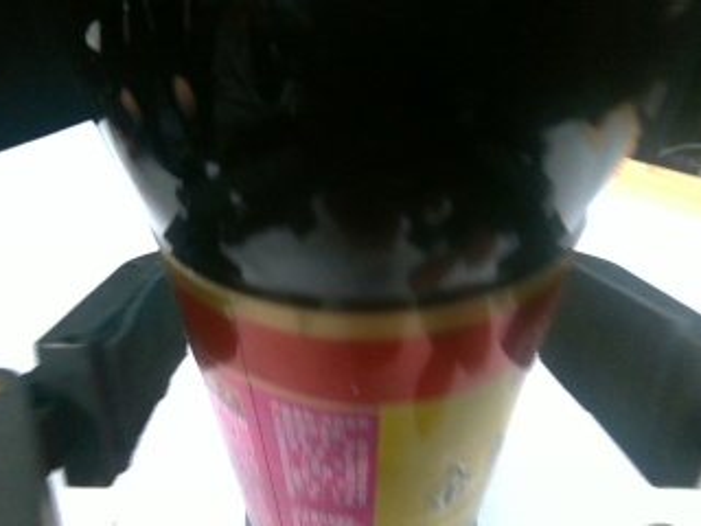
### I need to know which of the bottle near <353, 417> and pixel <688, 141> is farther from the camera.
Pixel <688, 141>.

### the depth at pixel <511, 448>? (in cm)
17.6 centimetres.

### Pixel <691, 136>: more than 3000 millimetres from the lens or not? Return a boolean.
False

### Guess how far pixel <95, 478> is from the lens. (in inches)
2.7 inches.

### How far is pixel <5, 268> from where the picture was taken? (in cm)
25.6 centimetres.

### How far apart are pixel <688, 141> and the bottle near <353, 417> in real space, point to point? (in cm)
168.3 centimetres.

